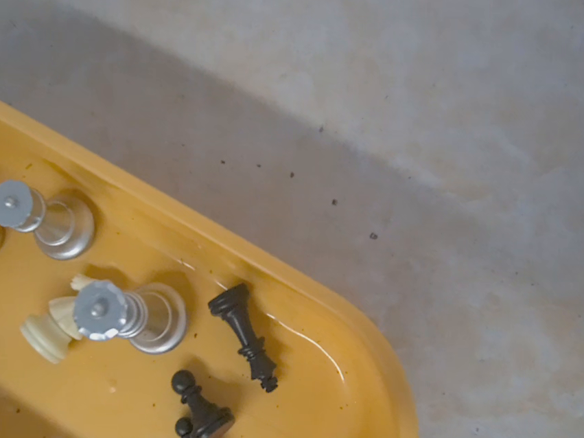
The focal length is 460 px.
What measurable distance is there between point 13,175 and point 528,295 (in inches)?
9.63

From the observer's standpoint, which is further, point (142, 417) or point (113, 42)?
point (113, 42)

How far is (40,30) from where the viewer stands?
0.249 metres

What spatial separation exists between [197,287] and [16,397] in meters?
0.104

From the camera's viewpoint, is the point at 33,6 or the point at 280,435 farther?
the point at 33,6

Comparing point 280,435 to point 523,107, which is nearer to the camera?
point 280,435

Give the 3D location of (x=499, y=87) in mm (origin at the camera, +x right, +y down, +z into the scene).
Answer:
(94, -54, 230)

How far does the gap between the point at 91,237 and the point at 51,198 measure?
0.027m

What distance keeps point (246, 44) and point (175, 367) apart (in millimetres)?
151

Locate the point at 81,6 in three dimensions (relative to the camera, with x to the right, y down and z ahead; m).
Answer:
(-0.109, -0.099, 0.250)

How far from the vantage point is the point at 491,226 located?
21.8 centimetres

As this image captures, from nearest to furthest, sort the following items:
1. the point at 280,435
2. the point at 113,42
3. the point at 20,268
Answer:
1. the point at 280,435
2. the point at 20,268
3. the point at 113,42

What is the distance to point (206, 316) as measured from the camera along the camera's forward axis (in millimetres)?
212

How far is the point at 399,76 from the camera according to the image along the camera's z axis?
0.233m

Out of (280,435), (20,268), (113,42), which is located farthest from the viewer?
(113,42)

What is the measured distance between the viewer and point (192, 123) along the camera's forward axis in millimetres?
235

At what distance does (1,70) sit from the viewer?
0.808 ft

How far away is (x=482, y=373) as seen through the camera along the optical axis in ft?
0.674

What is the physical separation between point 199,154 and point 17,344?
126 mm

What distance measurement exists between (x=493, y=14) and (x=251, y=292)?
0.164m

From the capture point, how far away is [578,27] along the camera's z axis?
233 millimetres

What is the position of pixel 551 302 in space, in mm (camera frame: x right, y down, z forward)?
(115, 36, 210)

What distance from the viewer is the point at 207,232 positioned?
0.158m
